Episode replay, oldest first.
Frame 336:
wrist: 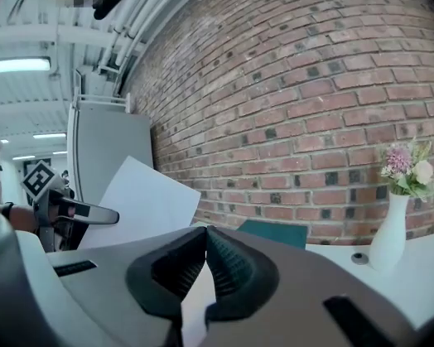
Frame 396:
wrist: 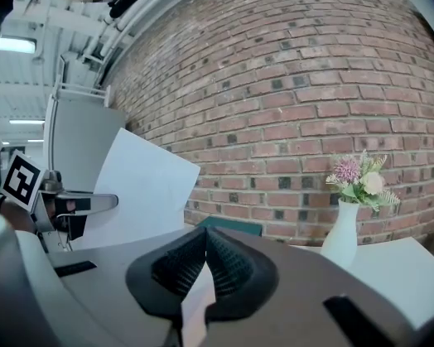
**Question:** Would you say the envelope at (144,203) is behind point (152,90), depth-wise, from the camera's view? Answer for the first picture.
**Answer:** nope

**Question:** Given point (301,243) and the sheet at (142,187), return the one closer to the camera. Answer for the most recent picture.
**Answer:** sheet at (142,187)

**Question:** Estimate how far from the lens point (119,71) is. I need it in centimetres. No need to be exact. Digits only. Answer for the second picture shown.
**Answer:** 101

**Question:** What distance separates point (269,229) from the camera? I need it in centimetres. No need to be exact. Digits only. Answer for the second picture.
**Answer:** 47

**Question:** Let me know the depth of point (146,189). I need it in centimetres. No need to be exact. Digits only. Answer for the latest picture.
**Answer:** 24

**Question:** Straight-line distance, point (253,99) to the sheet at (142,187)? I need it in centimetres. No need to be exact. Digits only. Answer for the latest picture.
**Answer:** 48

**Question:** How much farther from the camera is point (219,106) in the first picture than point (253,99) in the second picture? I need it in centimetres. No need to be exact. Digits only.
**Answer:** 11

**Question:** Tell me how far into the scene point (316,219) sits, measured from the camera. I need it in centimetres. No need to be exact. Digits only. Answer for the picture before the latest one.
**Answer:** 38

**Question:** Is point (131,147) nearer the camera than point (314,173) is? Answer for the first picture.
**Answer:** nope

